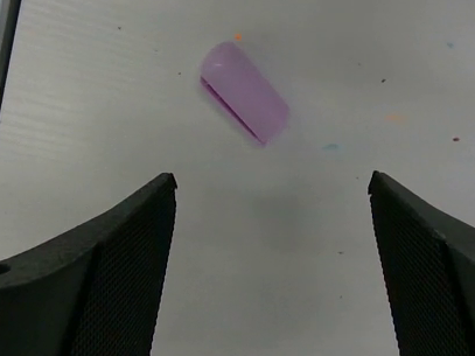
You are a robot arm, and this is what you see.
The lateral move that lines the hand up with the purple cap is 0.015 metres to the left.
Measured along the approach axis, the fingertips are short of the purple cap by 0.047 metres.
